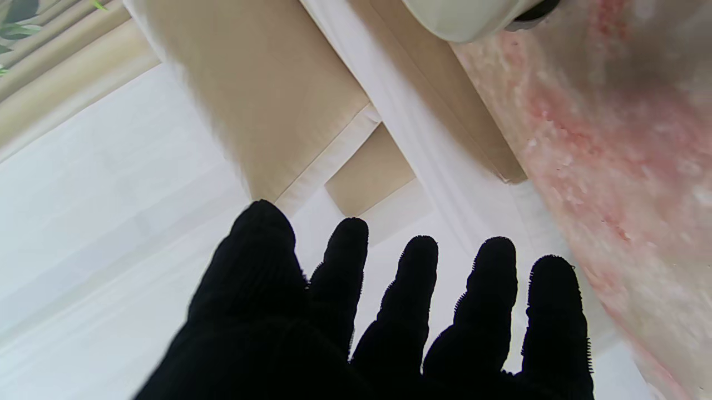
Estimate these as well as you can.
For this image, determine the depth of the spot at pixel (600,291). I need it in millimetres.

411

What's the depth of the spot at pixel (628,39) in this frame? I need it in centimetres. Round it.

19

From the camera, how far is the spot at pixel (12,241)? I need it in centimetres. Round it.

48

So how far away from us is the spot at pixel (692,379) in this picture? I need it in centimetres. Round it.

32

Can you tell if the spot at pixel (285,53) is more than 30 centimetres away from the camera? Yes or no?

yes

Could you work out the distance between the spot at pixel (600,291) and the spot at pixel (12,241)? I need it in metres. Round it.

0.89

